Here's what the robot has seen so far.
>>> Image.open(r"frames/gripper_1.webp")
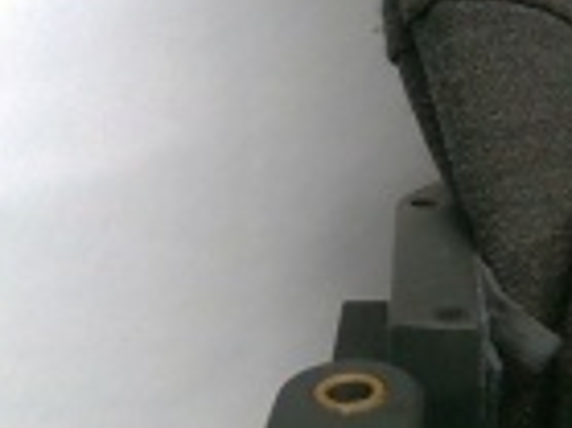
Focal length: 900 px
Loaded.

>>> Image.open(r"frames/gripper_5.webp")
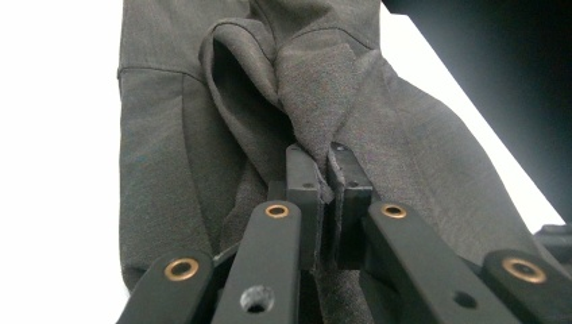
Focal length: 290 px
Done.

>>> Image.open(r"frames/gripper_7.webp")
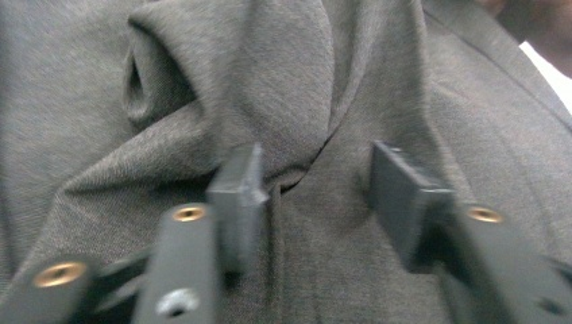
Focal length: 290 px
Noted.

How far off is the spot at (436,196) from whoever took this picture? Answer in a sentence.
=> The picture puts the spot at (436,196) at a depth of 7.2 cm.
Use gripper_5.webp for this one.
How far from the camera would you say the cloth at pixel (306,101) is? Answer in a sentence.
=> From where the picture was taken, the cloth at pixel (306,101) is about 11.0 cm away.
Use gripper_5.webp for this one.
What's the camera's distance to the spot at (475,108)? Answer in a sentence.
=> The spot at (475,108) is at a depth of 47.3 cm.
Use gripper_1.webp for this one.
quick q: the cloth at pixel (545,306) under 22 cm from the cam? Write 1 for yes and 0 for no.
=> 1
